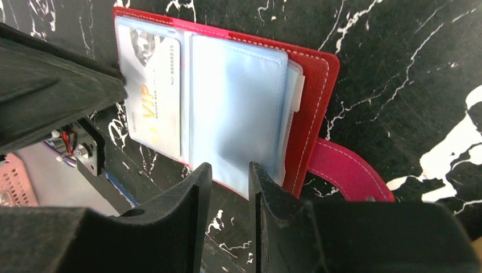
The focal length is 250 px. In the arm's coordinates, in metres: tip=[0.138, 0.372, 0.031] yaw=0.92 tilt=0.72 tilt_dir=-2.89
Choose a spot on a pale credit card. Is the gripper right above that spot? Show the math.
Pale credit card: at (149, 57)
Going straight down, the gripper lands at: (237, 161)
Gap right in the image ≈ -0.065 m
Gap up in the image ≈ 0.059 m
Image right, in the arm's axes = (cos(yaw), sin(yaw)) = (cos(0.92), sin(0.92)) = (0.606, 0.796)
Image up, in the arm's axes = (-sin(yaw), cos(yaw)) = (-0.796, 0.606)
Move = gap right · image right + gap up · image up = -0.065 · (0.606, 0.796) + 0.059 · (-0.796, 0.606) = (-0.086, -0.016) m
Target = tip + move = (0.138, 0.372) + (-0.086, -0.016) = (0.052, 0.356) m
Length of the move = √((-0.086)² + (-0.016)²) = 0.087 m
Lined up (within 0.02 m)? 0.087 ≥ 0.02, so no
